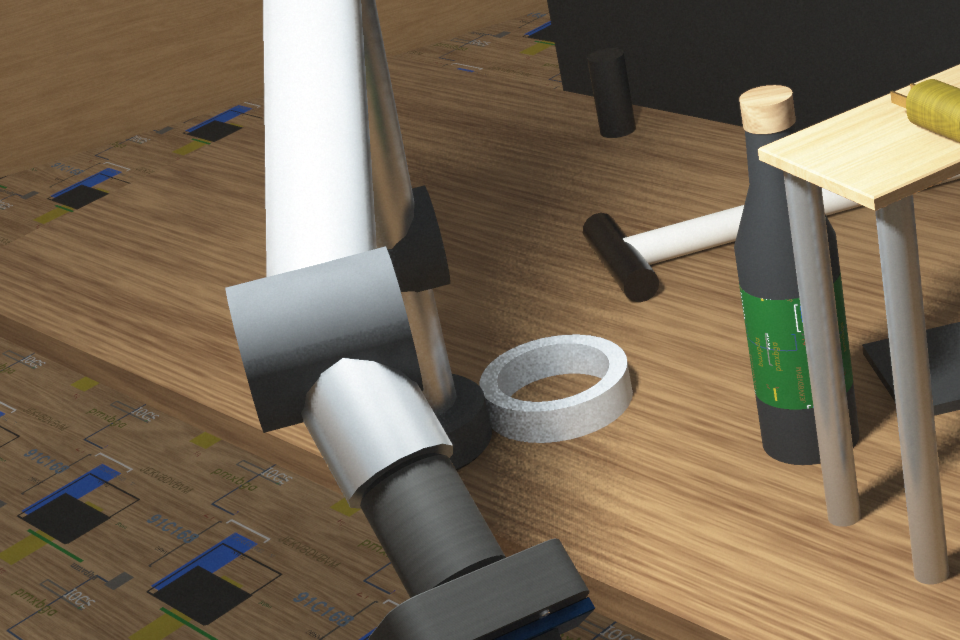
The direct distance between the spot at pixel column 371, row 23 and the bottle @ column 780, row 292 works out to 28.2 cm.
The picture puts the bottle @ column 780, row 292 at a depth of 113.6 cm.
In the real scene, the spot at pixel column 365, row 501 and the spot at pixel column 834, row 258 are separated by 43.7 cm, point to point.
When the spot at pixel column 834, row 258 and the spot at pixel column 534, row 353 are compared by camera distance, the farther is the spot at pixel column 534, row 353.
